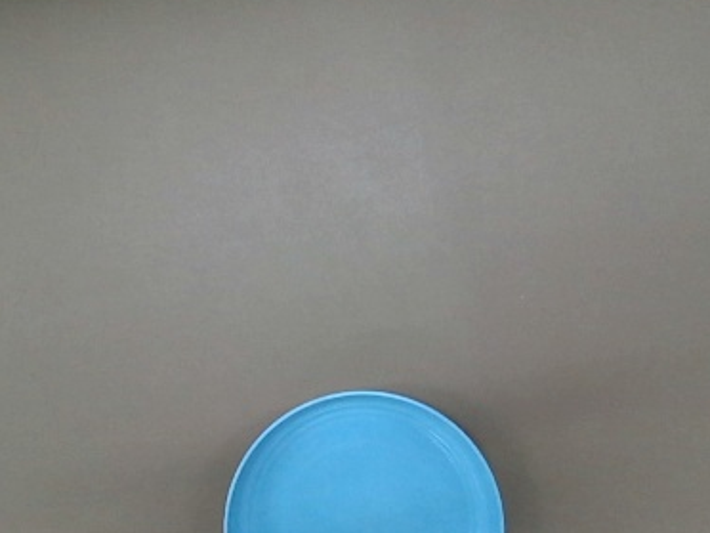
* **the surface at column 634, row 365 depth value (cm):** 54.1
* **the blue plate located at column 365, row 530 depth from viewpoint (cm):** 53.4
* **Euclidean distance the surface at column 329, row 283 to the blue plate located at column 365, row 530 (cm):** 18.2
